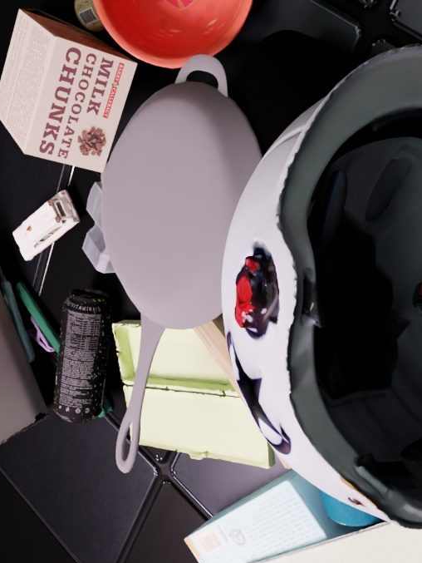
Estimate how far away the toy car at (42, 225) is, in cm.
82.0
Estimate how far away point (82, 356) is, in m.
0.778
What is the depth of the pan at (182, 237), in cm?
61.7
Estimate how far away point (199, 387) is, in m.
0.727
